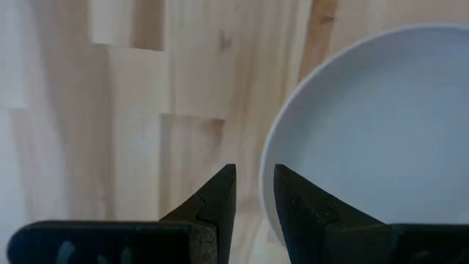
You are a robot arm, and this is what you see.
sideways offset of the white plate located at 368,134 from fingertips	86 mm right
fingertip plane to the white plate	65 mm
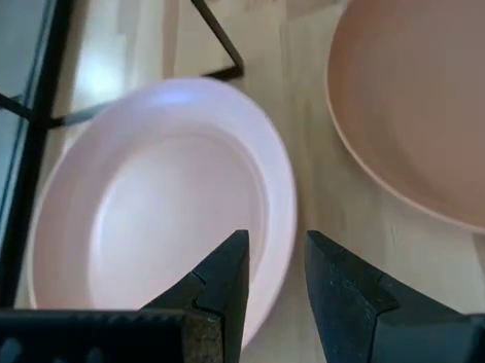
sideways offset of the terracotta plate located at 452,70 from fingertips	102 mm right
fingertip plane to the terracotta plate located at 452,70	99 mm
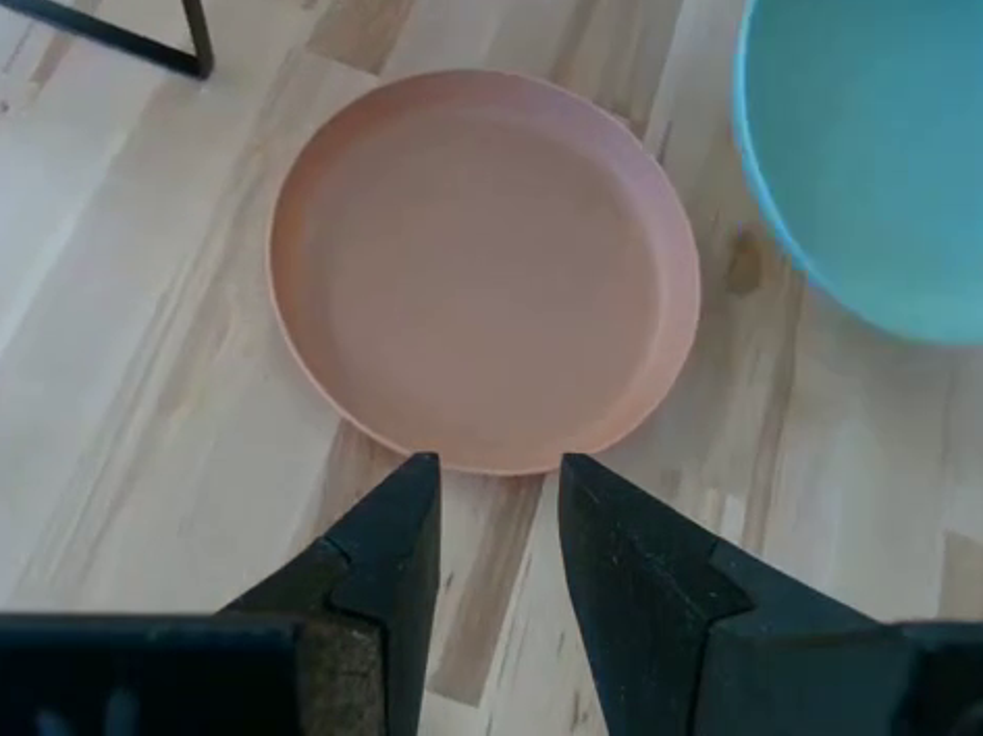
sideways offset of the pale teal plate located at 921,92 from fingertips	193 mm right
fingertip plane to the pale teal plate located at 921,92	213 mm
